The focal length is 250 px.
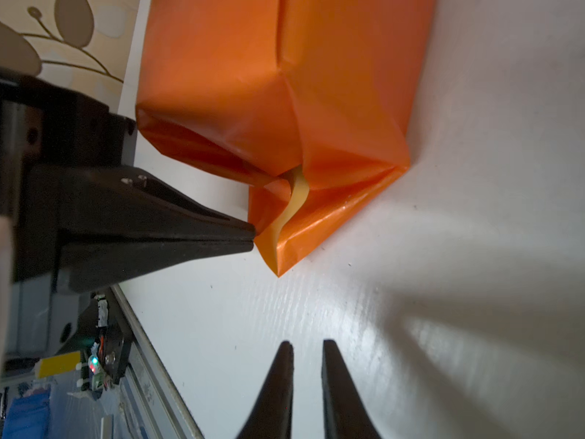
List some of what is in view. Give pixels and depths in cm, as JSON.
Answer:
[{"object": "orange paper", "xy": [237, 68], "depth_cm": 7.0}, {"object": "white table", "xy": [499, 247], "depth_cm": 8.4}]

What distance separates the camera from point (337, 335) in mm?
127

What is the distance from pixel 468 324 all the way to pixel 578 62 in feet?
0.301

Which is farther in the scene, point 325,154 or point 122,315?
point 122,315

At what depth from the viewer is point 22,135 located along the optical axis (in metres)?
0.102

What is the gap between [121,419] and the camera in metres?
0.302

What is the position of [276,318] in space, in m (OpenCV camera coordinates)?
(-0.009, 0.058, 0.158)

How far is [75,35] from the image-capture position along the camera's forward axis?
0.517m

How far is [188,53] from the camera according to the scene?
0.094 meters

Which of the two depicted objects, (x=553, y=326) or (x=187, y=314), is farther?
(x=187, y=314)

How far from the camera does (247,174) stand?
14.5 cm

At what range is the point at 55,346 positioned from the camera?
0.114 m

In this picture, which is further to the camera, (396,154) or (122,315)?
(122,315)

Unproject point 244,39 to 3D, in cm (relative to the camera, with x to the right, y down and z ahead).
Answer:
(-1.3, -4.7, 6.8)

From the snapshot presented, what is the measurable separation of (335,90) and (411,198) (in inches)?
2.41

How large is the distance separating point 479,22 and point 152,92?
0.143 metres

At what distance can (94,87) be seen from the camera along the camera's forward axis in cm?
55.4

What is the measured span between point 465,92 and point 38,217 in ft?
0.568
